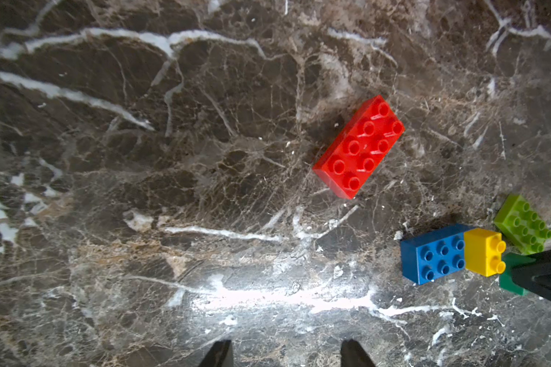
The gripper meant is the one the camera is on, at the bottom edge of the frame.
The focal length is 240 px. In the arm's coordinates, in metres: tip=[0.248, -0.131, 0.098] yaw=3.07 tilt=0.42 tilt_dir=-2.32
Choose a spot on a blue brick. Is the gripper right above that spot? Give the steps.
Blue brick: pixel (433, 253)
Going straight down, the gripper lands at: (253, 269)
Gap right in the image ≈ 0.144 m
Gap up in the image ≈ 0.006 m
Image right, in the arm's axes = (cos(yaw), sin(yaw)) = (cos(3.07), sin(3.07)) = (-0.997, 0.072)
Image up, in the arm's axes = (-sin(yaw), cos(yaw)) = (-0.072, -0.997)
Move = gap right × image right + gap up × image up = 0.144 × (-0.997, 0.072) + 0.006 × (-0.072, -0.997) = (-0.144, 0.004) m
Goal = tip + move = (0.248, -0.131) + (-0.144, 0.004) = (0.104, -0.127) m
Distance to move = √((-0.144)² + 0.004²) = 0.144 m
Lined up (within 0.02 m)? 0.144 ≥ 0.02, so no
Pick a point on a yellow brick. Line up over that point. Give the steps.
Yellow brick: pixel (486, 246)
Going straight down, the gripper lands at: (253, 269)
Gap right in the image ≈ 0.177 m
Gap up in the image ≈ 0.014 m
Image right, in the arm's axes = (cos(yaw), sin(yaw)) = (cos(3.07), sin(3.07)) = (-0.997, 0.072)
Image up, in the arm's axes = (-sin(yaw), cos(yaw)) = (-0.072, -0.997)
Move = gap right × image right + gap up × image up = 0.177 × (-0.997, 0.072) + 0.014 × (-0.072, -0.997) = (-0.177, -0.001) m
Goal = tip + move = (0.248, -0.131) + (-0.177, -0.001) = (0.071, -0.132) m
Distance to move = √((-0.177)² + (-0.001)²) = 0.177 m
Lined up before moving (within 0.02 m)? 0.177 ≥ 0.02, so no
